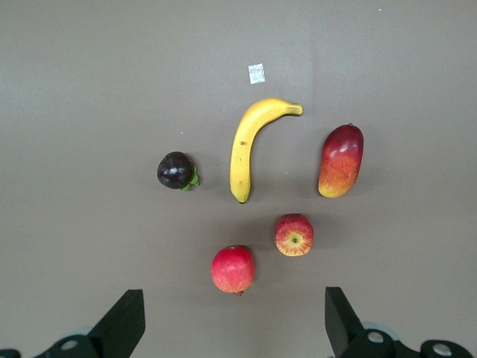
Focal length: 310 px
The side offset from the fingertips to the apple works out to 7.0cm to the right.
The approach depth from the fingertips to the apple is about 32.8cm.
